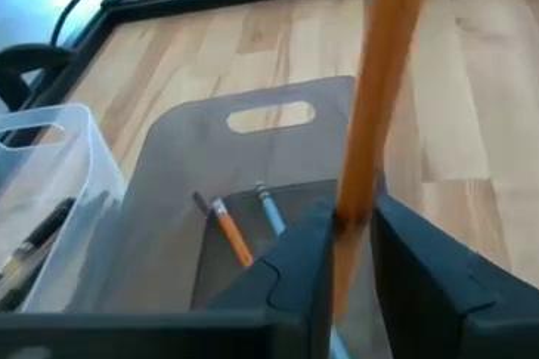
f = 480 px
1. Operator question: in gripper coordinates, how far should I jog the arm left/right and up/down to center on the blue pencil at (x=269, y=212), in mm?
35 mm left, 104 mm down
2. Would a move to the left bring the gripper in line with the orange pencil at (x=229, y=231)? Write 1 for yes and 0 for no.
1
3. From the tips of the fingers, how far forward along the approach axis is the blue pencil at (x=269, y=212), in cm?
18.9 cm
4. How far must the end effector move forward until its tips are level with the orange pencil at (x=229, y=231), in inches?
7.1 in
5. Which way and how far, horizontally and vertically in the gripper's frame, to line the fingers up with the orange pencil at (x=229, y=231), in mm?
61 mm left, 113 mm down
